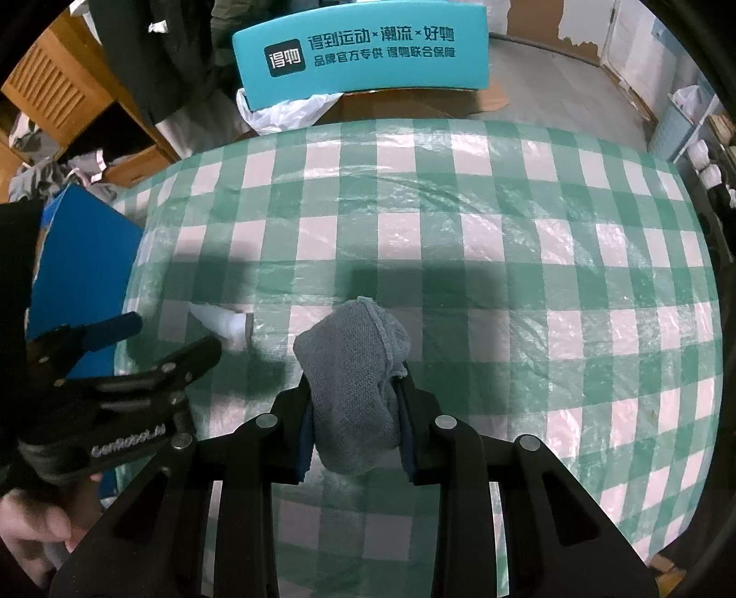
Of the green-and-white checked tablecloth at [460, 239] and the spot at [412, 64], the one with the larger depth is the spot at [412, 64].
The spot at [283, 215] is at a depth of 212 mm.
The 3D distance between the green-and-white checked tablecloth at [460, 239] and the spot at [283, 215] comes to 135 mm.
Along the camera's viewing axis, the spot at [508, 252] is 176 mm out.
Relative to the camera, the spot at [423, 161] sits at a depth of 195 mm.
